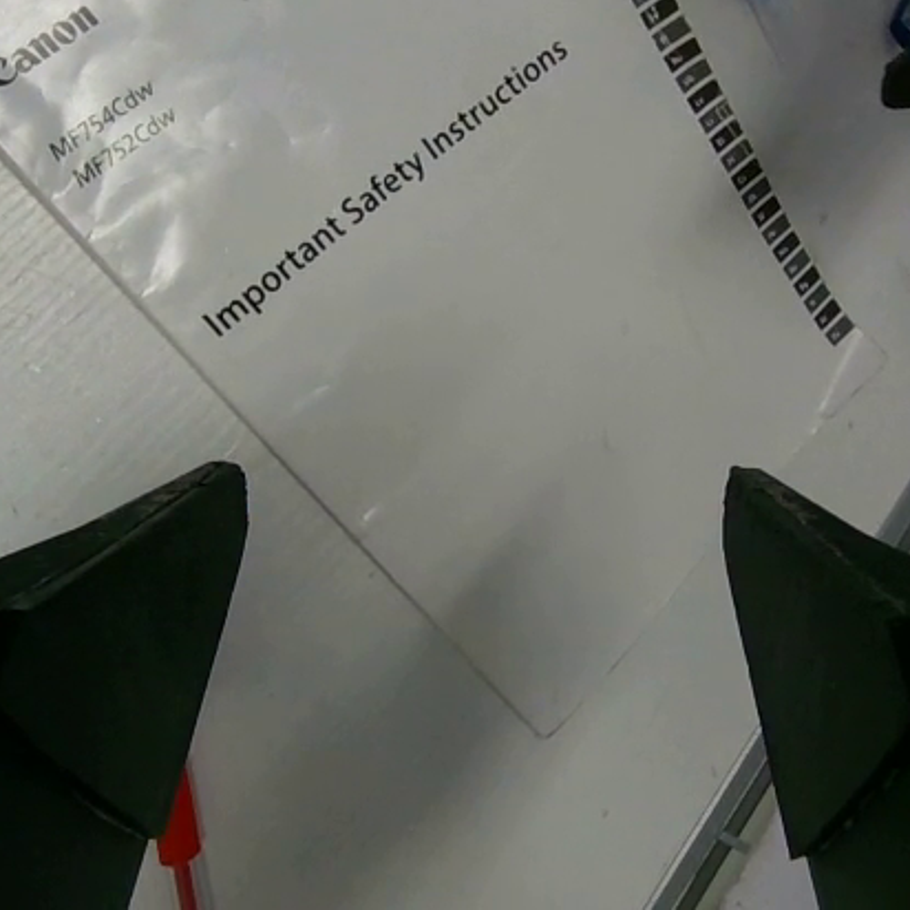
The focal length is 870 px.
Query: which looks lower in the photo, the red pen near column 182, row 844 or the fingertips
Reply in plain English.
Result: In the photo, the red pen near column 182, row 844 appears lower than the fingertips.
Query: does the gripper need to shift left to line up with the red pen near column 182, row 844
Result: yes
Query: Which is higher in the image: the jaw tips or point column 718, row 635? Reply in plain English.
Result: The jaw tips are higher in the image.
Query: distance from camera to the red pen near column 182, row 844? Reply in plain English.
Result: The distance from the camera to the red pen near column 182, row 844 is 22.2 centimetres.
